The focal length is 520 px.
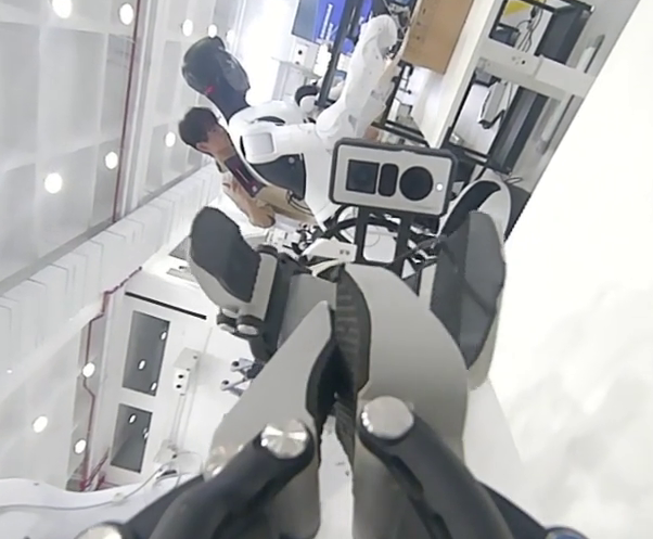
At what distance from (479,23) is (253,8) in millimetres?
4696

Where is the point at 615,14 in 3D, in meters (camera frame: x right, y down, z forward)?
(1.067, -0.921, 1.819)

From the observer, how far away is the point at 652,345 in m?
0.302

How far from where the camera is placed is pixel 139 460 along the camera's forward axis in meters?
5.785

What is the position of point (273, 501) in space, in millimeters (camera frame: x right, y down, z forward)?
(-8, 38, 78)

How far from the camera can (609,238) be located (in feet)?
1.283

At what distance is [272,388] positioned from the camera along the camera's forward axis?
0.326ft

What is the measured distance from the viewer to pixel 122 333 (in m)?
5.707

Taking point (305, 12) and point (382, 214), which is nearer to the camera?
point (382, 214)

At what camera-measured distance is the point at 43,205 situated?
4.889 metres

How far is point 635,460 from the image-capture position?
0.921 feet

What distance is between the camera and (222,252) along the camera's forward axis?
199 mm

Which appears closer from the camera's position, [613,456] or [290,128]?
[613,456]

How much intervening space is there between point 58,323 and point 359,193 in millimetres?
5454

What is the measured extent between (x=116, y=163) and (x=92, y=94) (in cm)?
75.3

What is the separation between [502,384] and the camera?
1.570 feet

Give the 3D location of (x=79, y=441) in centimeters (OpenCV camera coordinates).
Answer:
(-289.1, 206.5, 576.7)

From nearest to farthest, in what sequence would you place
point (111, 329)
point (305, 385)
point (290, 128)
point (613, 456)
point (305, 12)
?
1. point (305, 385)
2. point (613, 456)
3. point (290, 128)
4. point (305, 12)
5. point (111, 329)

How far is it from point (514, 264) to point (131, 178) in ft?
19.003

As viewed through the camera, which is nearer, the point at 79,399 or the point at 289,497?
the point at 289,497

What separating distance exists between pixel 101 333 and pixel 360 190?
6.035m

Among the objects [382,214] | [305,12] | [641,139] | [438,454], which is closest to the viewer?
[438,454]

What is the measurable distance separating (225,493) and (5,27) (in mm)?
5018
